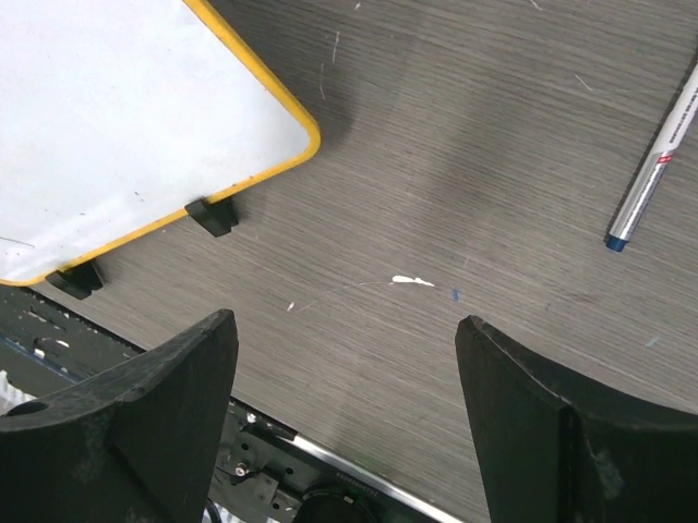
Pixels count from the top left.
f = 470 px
Prompt: Where is the blue-capped marker at pixel [666, 135] left-right relative to the gripper fingers, and how far?
A) left 15.9 cm
B) right 15.9 cm
Response: B)

Prompt: Compute the distance along the gripper's forward axis from the finger tips to the blue-capped marker at pixel [666, 135].
A) 11.8 cm
B) 21.0 cm
Response: A)

